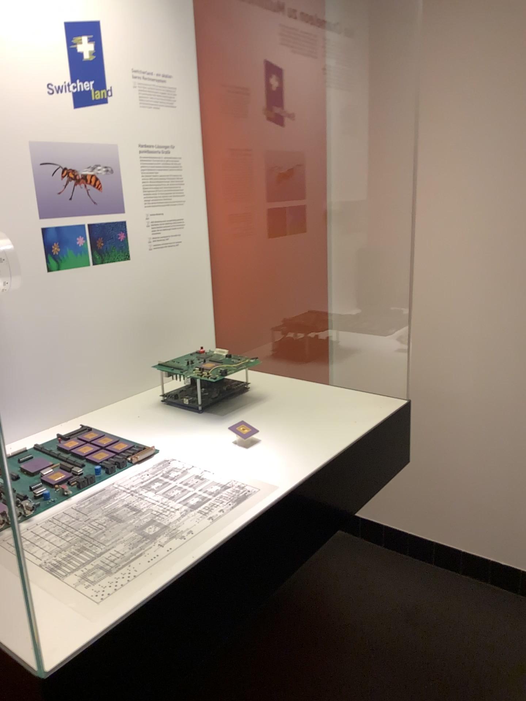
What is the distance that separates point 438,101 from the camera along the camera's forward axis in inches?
69.3

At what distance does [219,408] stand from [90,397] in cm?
28

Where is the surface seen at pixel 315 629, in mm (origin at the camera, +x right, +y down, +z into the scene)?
(169, 911, 1840)

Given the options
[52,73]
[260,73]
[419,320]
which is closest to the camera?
[52,73]

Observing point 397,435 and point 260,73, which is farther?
point 260,73

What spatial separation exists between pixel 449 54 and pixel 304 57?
44cm

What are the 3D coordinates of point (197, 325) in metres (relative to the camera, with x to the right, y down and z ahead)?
(-0.18, -0.05, 1.57)

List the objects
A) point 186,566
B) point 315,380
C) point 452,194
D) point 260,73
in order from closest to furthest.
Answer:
point 186,566 → point 315,380 → point 260,73 → point 452,194

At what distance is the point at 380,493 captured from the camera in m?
2.20

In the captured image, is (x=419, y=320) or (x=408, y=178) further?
(x=419, y=320)

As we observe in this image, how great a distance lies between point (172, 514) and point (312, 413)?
17.5 inches

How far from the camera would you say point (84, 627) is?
0.65 metres

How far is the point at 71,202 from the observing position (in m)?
1.20

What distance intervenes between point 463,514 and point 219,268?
1224 mm

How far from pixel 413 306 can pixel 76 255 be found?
1.18 m

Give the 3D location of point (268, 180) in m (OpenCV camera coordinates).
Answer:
(0.02, -0.50, 1.78)

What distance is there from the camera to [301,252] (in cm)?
197

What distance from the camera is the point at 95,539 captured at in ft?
2.69

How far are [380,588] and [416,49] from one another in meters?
1.68

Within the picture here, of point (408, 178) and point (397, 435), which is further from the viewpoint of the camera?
point (397, 435)

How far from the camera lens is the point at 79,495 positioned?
83 centimetres

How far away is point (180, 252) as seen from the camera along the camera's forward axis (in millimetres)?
1484

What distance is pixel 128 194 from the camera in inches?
47.9
